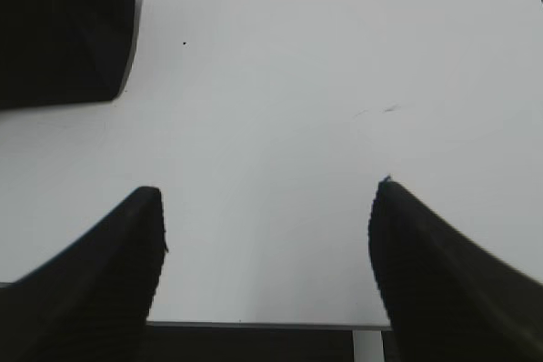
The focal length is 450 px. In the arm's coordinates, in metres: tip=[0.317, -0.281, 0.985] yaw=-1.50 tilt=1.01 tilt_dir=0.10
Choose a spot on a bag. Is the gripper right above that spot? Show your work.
Bag: at (52, 15)
Where the gripper would land: (279, 338)
Error right in the image ≈ -0.163 m
Error up in the image ≈ 0.214 m
Image right, in the arm's axes = (cos(yaw), sin(yaw)) = (cos(-1.50), sin(-1.50)) = (0.071, -0.997)
Image up, in the arm's axes = (-sin(yaw), cos(yaw)) = (0.997, 0.071)
Move = error right × image right + error up × image up = -0.163 × (0.071, -0.997) + 0.214 × (0.997, 0.071) = (0.202, 0.178) m
Goal = tip + move = (0.317, -0.281) + (0.202, 0.178) = (0.519, -0.103) m
Length of the move = √(0.202² + 0.178²) = 0.269 m
Lined up (within 0.02 m)? 0.269 ≥ 0.02, so no
